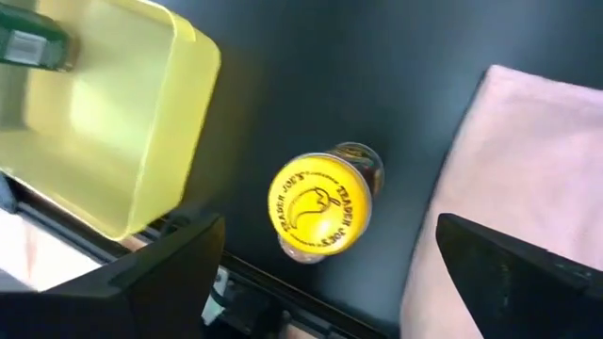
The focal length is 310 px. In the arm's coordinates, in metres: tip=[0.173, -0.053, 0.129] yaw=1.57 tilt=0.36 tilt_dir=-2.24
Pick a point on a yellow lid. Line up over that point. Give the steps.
Yellow lid: at (318, 194)
Going straight down, the gripper lands at: (345, 207)
Gap right in the image ≈ -0.012 m
Gap up in the image ≈ 0.006 m
Image right, in the arm's axes = (cos(yaw), sin(yaw)) = (cos(1.57), sin(1.57)) = (0.001, 1.000)
Image up, in the arm's axes = (-sin(yaw), cos(yaw)) = (-1.000, 0.001)
Move = gap right × image right + gap up × image up = -0.012 × (0.001, 1.000) + 0.006 × (-1.000, 0.001) = (-0.006, -0.012) m
Target = tip + move = (0.173, -0.053) + (-0.006, -0.012) = (0.167, -0.065) m
Distance to move = √((-0.006)² + (-0.012)²) = 0.013 m
Lined up before the move (within 0.02 m)? 0.013 < 0.02, so yes
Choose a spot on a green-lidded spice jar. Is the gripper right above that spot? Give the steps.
Green-lidded spice jar: at (39, 45)
Going straight down, the gripper lands at: (345, 207)
Gap right in the image ≈ -0.309 m
Gap up in the image ≈ 0.119 m
Image right, in the arm's axes = (cos(yaw), sin(yaw)) = (cos(1.57), sin(1.57)) = (0.001, 1.000)
Image up, in the arm's axes = (-sin(yaw), cos(yaw)) = (-1.000, 0.001)
Move = gap right × image right + gap up × image up = -0.309 × (0.001, 1.000) + 0.119 × (-1.000, 0.001) = (-0.119, -0.309) m
Target = tip + move = (0.173, -0.053) + (-0.119, -0.309) = (0.054, -0.362) m
Distance to move = √((-0.119)² + (-0.309)²) = 0.331 m
Lined up (within 0.02 m)? 0.331 ≥ 0.02, so no
